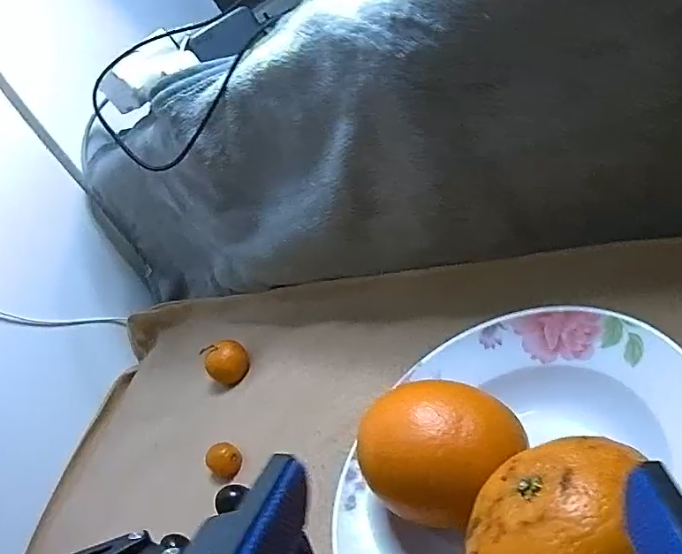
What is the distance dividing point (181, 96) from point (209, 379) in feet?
0.787

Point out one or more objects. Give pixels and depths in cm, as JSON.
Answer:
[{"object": "grey blanket-covered cushion", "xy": [635, 78], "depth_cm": 20.0}, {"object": "white floral plate", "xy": [679, 387], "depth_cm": 18.3}, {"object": "stem", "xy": [528, 488], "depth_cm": 15.0}]

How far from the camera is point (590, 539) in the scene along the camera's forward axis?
0.410 feet

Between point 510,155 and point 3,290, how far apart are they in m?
0.511

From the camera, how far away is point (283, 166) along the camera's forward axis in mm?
354

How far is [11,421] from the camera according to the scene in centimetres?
48.8

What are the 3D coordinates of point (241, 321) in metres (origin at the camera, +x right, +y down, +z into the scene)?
(-0.093, 0.039, 0.500)

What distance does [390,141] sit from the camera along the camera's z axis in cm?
28.4

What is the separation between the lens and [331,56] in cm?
27.5

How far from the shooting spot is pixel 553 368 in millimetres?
243

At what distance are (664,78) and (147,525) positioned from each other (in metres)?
0.451

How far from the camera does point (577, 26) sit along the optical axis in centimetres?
19.7

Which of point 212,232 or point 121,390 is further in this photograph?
point 121,390

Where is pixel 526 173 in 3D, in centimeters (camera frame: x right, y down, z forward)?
(9.2, -5.4, 26.3)

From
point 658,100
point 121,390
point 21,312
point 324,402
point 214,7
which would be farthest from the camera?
point 214,7

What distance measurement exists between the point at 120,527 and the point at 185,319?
230mm

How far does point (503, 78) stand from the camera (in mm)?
231

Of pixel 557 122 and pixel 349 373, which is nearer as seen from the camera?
pixel 557 122
